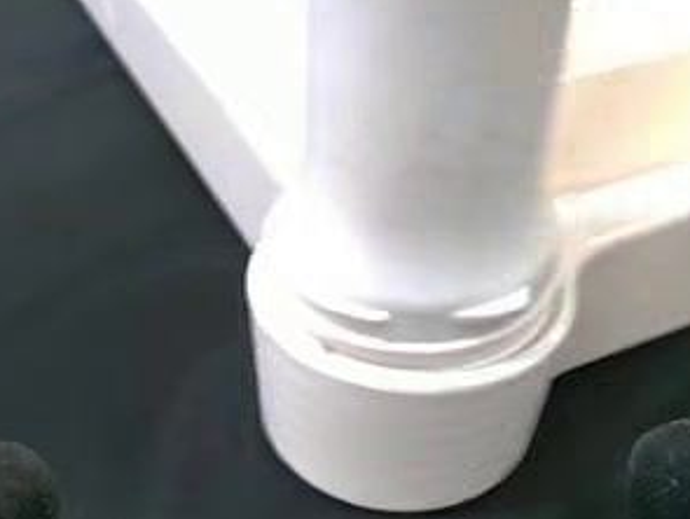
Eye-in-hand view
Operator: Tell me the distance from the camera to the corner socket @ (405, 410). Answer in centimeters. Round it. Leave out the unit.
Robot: 15
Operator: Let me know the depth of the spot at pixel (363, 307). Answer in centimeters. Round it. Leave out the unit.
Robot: 15
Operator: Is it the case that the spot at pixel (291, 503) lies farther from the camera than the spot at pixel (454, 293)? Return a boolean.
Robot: true
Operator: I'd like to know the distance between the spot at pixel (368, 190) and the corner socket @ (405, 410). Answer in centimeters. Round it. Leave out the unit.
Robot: 4
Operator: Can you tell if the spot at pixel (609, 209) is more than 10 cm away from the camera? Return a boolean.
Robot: true
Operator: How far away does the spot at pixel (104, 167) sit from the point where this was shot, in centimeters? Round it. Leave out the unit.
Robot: 25
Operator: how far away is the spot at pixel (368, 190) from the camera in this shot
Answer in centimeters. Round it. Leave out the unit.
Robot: 14
